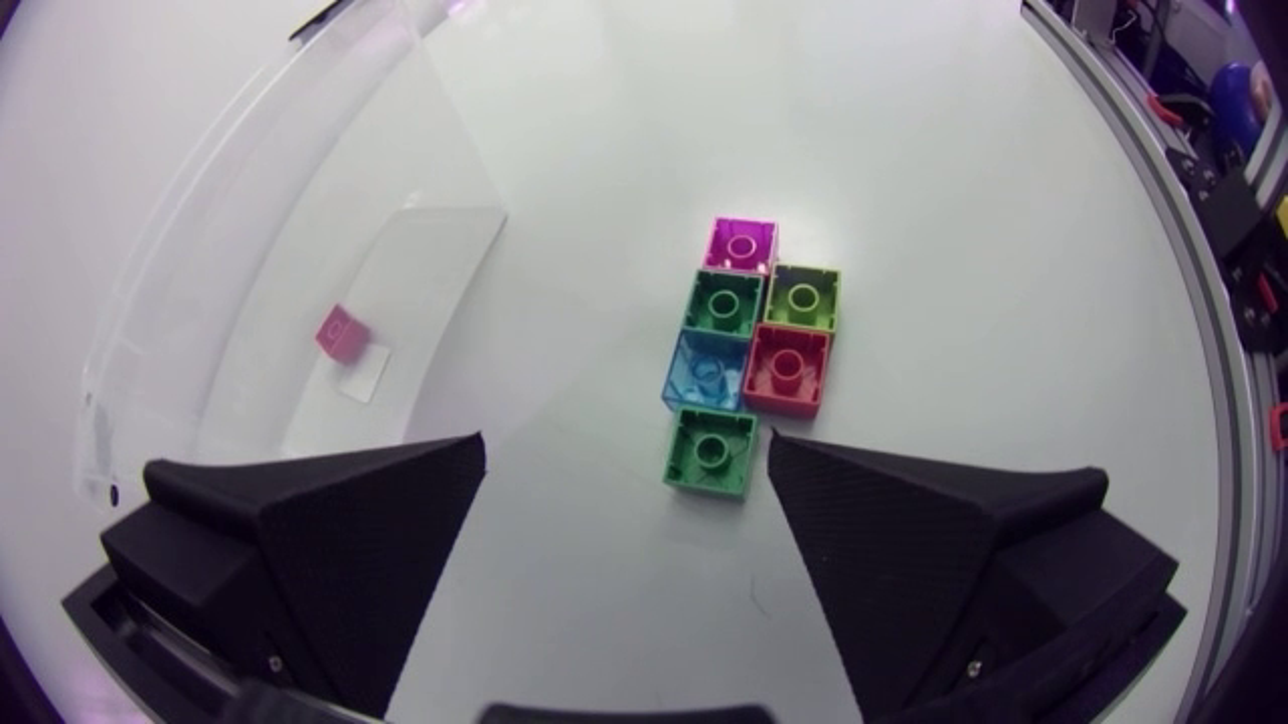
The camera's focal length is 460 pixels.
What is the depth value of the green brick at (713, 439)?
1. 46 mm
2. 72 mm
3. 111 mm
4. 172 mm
4. 172 mm
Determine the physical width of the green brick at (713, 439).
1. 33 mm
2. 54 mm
1. 33 mm
